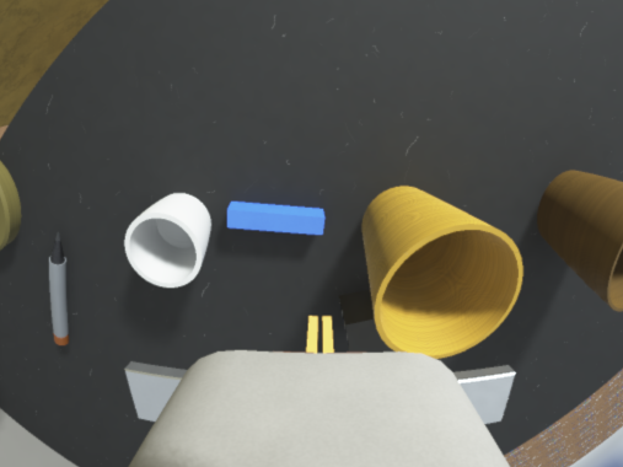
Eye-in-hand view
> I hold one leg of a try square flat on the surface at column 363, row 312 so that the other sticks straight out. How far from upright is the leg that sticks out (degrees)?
90
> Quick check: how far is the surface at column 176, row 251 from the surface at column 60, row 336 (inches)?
6.7
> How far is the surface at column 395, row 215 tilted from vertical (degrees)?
7
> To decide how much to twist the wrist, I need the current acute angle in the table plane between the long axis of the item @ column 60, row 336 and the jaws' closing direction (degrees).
69
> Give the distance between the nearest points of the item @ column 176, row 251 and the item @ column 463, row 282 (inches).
4.0
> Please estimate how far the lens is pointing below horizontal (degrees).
65
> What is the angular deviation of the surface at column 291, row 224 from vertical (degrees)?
90
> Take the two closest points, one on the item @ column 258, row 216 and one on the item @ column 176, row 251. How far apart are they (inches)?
0.5
